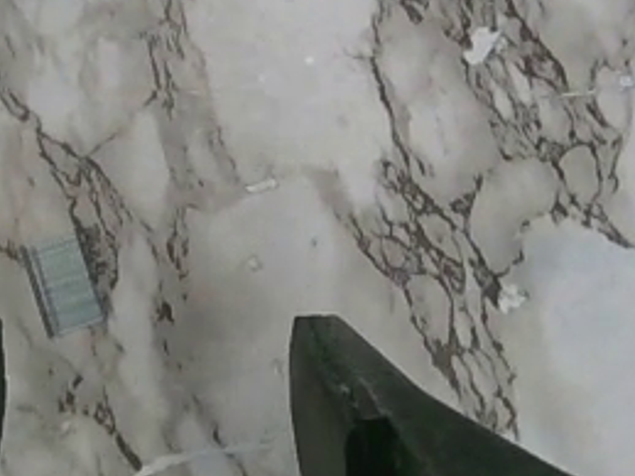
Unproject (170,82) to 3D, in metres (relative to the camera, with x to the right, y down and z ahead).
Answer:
(-0.032, -0.034, 0.209)

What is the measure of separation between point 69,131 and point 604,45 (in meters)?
0.119

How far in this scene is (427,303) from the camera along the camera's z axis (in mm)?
216

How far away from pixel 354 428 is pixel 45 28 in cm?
14.1

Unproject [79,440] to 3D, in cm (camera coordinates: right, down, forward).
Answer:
(-5.2, 4.4, 20.7)

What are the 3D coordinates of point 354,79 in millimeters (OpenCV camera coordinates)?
(8, -35, 214)

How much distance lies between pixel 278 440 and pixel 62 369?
0.162ft

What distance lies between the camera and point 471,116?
217 mm

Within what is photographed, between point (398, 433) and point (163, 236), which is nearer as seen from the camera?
point (398, 433)

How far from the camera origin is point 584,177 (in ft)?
0.721

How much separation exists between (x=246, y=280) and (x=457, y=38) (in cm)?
7.1

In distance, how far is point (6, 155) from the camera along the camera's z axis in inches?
8.08

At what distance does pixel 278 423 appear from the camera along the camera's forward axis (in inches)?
8.35

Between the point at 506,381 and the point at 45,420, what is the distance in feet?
0.331

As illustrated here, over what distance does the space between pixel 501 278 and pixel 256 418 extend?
6.1 centimetres

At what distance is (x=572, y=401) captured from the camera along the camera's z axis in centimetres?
21.9

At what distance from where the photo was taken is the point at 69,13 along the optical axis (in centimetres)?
20.7

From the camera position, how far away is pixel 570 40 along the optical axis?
0.219 m

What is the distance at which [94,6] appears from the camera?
20.7cm

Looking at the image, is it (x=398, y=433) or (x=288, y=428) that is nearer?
(x=398, y=433)
